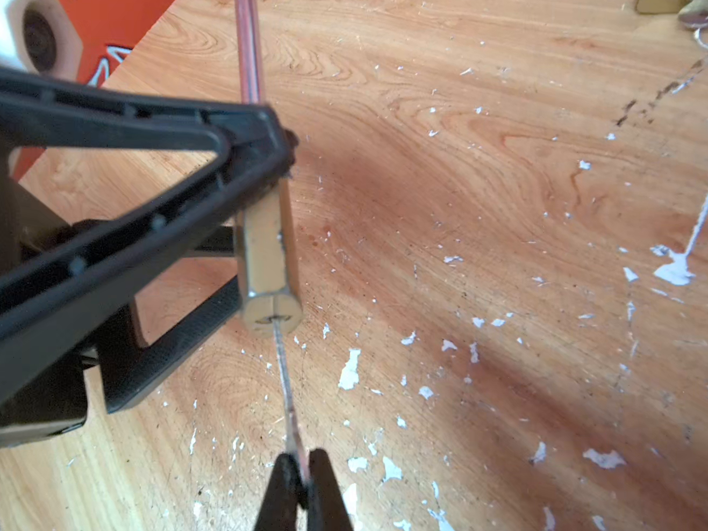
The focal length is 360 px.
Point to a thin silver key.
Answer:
(285, 387)

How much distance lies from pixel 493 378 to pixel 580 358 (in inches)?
1.33

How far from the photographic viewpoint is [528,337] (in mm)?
172

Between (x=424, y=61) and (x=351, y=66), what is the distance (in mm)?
56

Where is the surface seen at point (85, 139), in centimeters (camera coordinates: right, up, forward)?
(-5.8, 2.5, 7.0)

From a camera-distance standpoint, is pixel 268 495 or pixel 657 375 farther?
pixel 657 375

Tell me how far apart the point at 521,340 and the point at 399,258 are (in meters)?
0.068

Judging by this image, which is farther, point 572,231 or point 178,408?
point 178,408

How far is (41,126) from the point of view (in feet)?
0.214

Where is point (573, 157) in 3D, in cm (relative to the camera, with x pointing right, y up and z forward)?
(10.8, 5.1, 19.9)

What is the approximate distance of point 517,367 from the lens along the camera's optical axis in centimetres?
16.8

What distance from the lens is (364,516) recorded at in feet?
0.527

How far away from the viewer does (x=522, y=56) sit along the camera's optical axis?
23.4 cm

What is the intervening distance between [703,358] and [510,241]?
0.076 m

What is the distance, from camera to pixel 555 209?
0.628ft

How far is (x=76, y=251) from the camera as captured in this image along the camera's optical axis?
0.055 meters

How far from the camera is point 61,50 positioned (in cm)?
11.8

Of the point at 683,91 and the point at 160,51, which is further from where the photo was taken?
the point at 160,51
